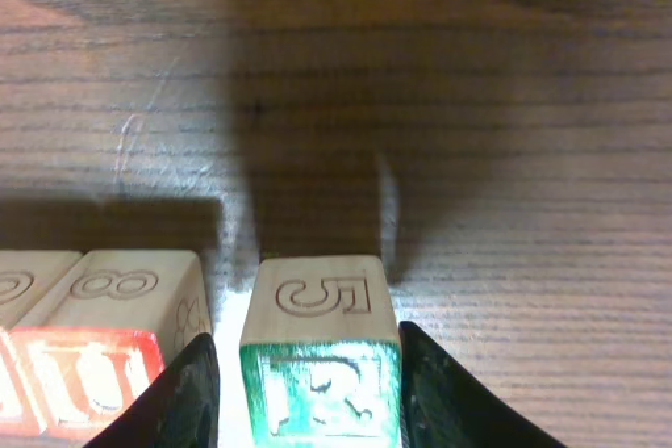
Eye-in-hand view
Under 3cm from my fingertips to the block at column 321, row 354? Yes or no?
Yes
